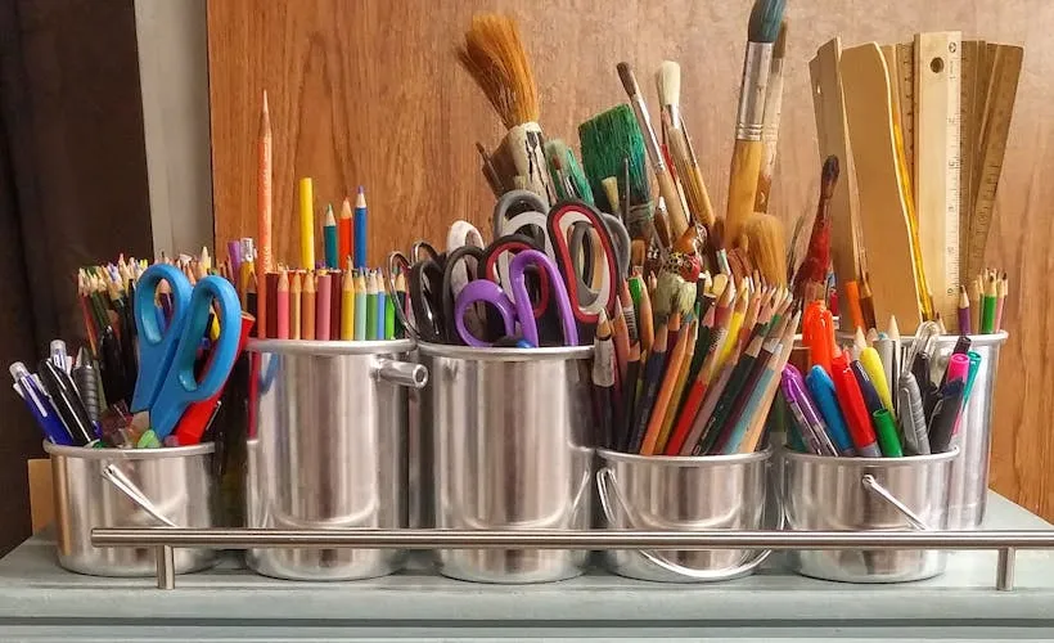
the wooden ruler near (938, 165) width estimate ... 2.7 cm
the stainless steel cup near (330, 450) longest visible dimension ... 13.5 cm
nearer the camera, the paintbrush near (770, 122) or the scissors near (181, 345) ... the scissors
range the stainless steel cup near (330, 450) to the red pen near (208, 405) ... 7.5 cm
